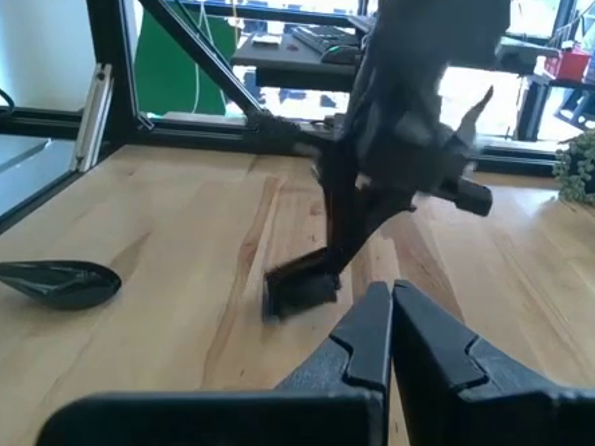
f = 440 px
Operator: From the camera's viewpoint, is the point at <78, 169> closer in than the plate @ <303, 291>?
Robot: No
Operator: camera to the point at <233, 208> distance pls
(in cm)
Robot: The estimated depth of the point at <233, 208> from the camera is 48.9cm.
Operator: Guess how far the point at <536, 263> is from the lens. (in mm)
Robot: The camera is separated from the point at <536, 263> by 408mm.
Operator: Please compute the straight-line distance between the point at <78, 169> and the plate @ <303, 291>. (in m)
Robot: The segment joining the point at <78, 169> and the plate @ <303, 291> has a length of 0.370m.
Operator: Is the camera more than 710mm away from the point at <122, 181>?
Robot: No
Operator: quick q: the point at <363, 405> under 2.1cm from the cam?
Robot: No
